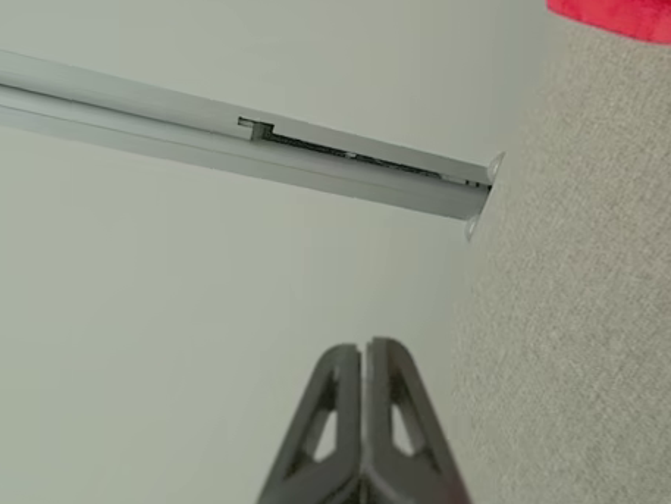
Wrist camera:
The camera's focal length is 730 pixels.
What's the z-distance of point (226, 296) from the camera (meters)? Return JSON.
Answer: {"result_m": 0.787}
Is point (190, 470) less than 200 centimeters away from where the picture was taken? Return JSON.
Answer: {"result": true}
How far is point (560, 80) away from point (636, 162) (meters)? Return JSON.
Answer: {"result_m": 0.121}
